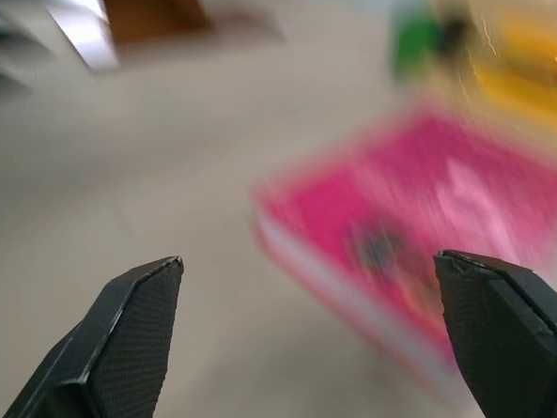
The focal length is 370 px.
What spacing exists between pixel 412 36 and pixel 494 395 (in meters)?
0.419

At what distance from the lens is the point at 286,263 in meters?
0.228

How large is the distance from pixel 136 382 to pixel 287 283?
152mm

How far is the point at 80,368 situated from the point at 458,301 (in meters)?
0.081

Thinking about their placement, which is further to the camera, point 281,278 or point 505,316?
point 281,278

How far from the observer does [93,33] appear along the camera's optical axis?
488 millimetres

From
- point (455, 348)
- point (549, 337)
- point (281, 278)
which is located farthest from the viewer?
point (281, 278)

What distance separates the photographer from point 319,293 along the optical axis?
0.213 meters

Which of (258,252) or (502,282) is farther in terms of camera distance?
(258,252)

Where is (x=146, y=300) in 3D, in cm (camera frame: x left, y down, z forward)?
(2.8, 2.0, 7.9)

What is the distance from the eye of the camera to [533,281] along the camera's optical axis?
0.241ft

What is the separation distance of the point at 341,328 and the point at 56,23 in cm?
56.8

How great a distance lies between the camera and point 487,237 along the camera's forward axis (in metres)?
0.217

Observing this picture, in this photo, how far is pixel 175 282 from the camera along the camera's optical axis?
96 millimetres

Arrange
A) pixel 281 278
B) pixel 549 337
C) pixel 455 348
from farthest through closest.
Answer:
1. pixel 281 278
2. pixel 455 348
3. pixel 549 337

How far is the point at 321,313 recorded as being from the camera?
204 millimetres

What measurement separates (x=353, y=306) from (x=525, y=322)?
146 millimetres

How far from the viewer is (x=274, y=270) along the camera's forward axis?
225 mm

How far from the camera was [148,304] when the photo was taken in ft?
0.263

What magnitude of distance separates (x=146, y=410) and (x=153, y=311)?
0.020 m

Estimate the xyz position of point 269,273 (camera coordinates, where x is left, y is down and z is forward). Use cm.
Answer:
(0.6, 3.9, 22.4)

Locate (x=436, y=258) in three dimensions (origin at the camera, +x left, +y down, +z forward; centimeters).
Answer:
(-4.4, 1.4, 10.2)

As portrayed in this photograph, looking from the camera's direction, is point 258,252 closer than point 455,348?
No
